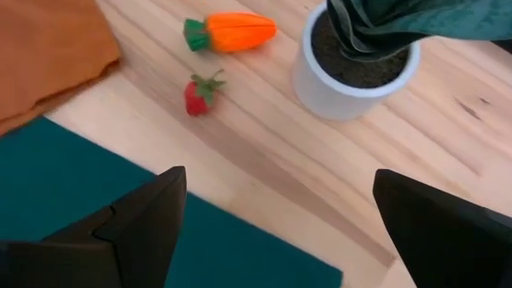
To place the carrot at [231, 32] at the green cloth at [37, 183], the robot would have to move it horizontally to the left in the image.
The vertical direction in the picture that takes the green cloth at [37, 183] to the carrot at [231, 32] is up.
